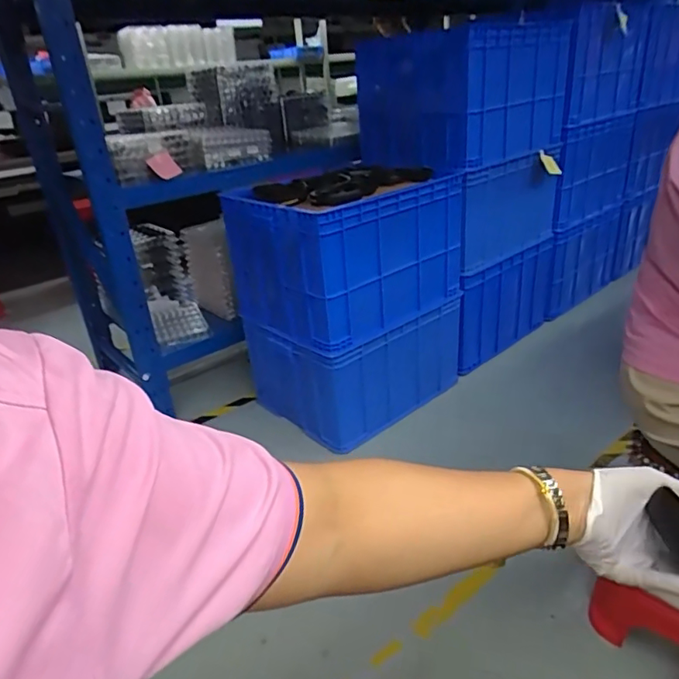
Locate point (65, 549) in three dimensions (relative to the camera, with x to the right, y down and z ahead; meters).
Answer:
(-0.091, 0.069, 0.178)

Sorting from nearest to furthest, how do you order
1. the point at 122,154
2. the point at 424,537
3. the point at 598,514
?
the point at 424,537, the point at 598,514, the point at 122,154

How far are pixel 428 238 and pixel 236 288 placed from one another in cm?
61.5

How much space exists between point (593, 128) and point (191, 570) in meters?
1.967

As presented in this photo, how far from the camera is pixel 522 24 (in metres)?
1.288

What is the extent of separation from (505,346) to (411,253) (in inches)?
26.46

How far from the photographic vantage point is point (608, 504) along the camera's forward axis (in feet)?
1.344

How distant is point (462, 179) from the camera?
4.929 feet

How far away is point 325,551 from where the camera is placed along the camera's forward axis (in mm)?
321

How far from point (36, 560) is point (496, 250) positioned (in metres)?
1.690

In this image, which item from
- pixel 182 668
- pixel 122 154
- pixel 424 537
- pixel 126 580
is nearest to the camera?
pixel 126 580

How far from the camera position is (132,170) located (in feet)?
4.762

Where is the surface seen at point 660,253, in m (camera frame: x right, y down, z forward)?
(0.449, -0.120, 0.755)

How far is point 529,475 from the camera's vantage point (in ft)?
1.346

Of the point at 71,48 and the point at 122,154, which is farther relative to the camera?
the point at 122,154

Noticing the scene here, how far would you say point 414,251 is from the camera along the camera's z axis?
1446 millimetres

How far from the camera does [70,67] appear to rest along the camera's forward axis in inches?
51.26

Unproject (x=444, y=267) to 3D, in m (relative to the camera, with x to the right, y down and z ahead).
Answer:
(0.302, -0.206, 1.550)

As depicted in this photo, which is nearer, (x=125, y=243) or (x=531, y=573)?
(x=531, y=573)

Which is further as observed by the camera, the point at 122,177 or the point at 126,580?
the point at 122,177

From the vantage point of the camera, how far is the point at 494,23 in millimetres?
1291

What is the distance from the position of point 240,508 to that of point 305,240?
3.525 feet

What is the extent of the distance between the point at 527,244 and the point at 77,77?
1.393 metres
